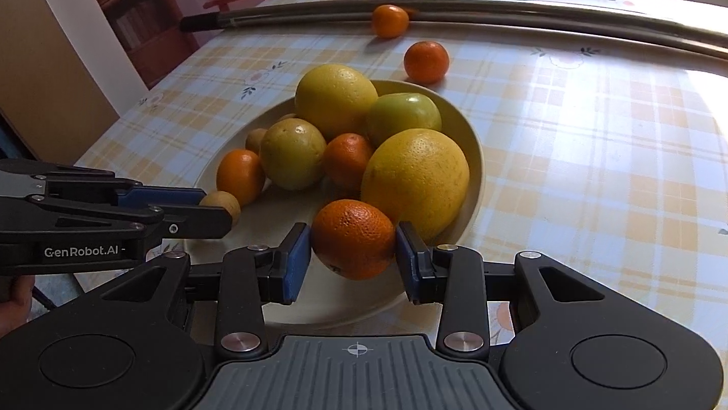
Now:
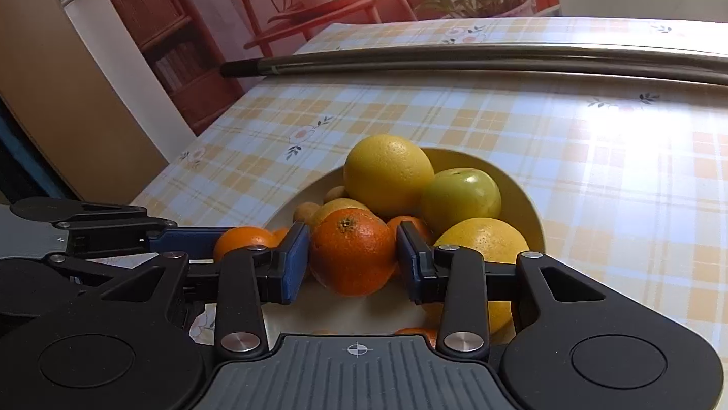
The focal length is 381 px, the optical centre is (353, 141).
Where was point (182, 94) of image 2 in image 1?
[140, 52]
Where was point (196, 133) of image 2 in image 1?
[152, 86]
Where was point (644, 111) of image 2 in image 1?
[585, 61]
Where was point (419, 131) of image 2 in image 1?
[368, 72]
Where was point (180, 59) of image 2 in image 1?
[140, 17]
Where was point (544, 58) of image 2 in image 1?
[490, 12]
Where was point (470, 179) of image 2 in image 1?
[412, 99]
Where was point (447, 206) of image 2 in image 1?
[390, 123]
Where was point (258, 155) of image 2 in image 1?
[214, 96]
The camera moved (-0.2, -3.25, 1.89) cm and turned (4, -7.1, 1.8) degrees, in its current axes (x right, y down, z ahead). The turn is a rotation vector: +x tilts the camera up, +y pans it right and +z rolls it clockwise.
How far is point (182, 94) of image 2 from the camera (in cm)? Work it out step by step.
Same point in image 1: (140, 52)
Lens distortion: too large to triangulate
Depth by eye ≈ 99.9 cm
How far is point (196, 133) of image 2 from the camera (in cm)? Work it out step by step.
Same point in image 1: (152, 86)
Lens distortion: too large to triangulate
Depth by eye ≈ 107.2 cm
